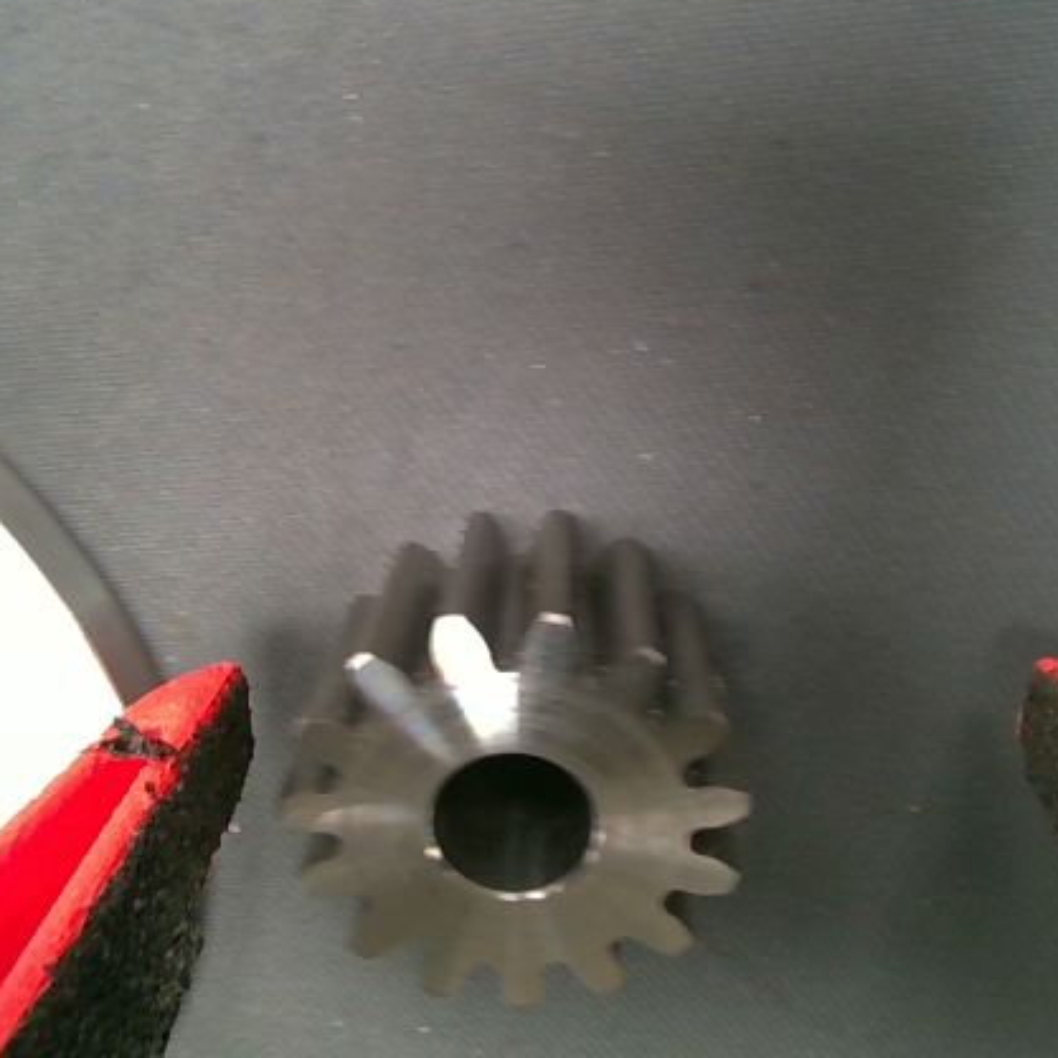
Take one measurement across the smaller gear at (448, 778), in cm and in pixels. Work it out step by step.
True size ≈ 3.9 cm
Opposite edges: (287, 820), (719, 708)
Apparent size = √((719 - 287)² + (820 - 708)²) = 446 px
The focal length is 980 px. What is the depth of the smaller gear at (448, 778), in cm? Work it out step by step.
Distance from the camera = focal length × true size / apparent size = 980 × 3.9 / 446 = 8.6 cm
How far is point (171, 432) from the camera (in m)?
0.103
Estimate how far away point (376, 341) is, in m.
0.101
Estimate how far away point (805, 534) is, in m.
0.106
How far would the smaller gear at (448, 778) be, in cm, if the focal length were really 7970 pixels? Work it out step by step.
Distance from the camera = focal length × true size / apparent size = 7970 × 3.9 / 446 = 69.7 cm
